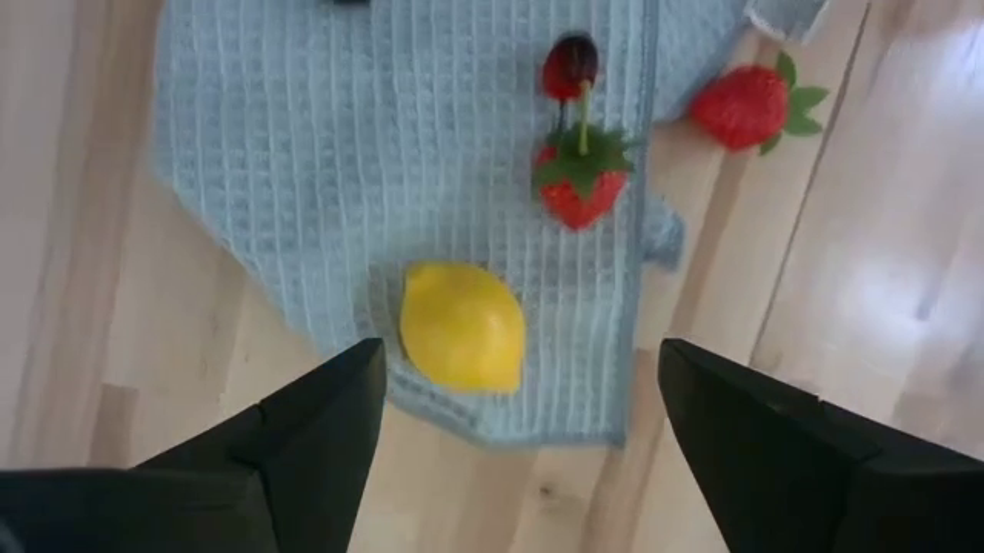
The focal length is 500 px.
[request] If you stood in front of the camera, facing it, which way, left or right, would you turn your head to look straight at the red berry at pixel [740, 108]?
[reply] Left.
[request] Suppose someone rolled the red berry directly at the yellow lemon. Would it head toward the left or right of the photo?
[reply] Left.
